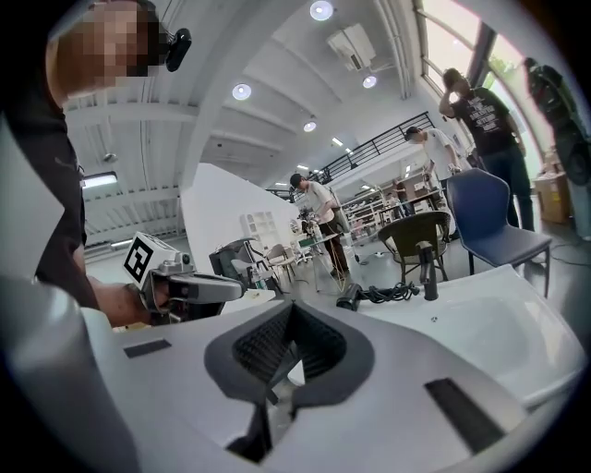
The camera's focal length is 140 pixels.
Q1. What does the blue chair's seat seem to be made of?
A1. It seems to be covered in smooth leather or vinyl.

Q2. Quick one: depth of the spot at <350, 297>?
A2. 1.4 ft

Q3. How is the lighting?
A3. Bright, with daylight and ceiling lights.

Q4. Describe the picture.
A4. A fisheye view from a gripper shows a large white room with several people standing, some chairs, a white surface with a dark cable, and another device with a black-and-white marker on the left.

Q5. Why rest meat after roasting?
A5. Resting lets the juices settle so the meat stays moist when cut.

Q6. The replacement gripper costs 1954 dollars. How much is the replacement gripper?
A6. 1954 dollars

Q7. Say the depth of the surface at <404, 193>.
A7. 13.2 ft

